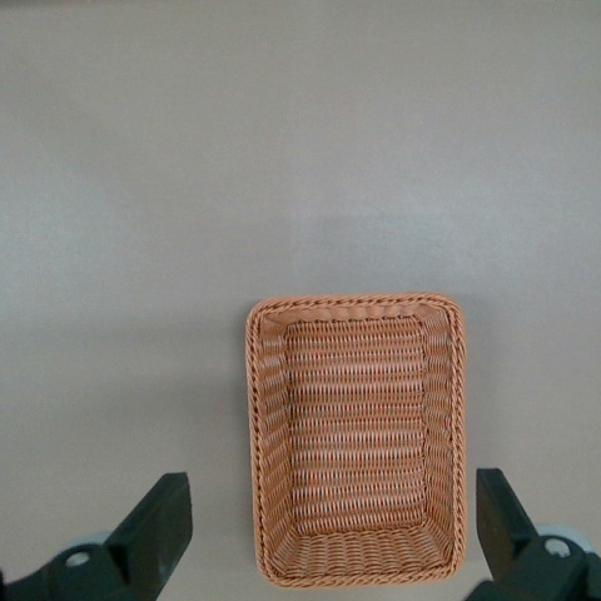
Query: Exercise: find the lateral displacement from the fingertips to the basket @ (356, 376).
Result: right 0.1 in
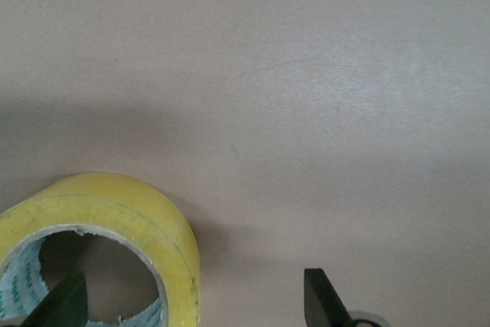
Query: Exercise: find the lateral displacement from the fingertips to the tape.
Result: left 3.4 in
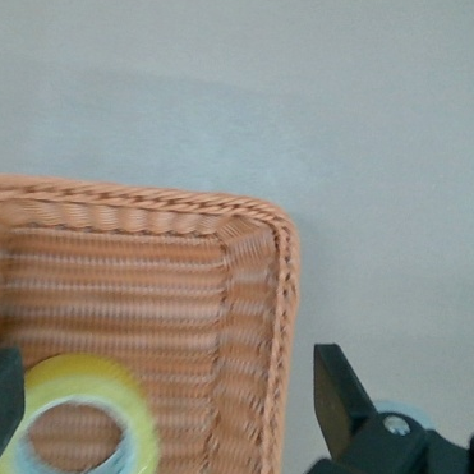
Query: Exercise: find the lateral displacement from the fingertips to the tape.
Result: left 2.4 in
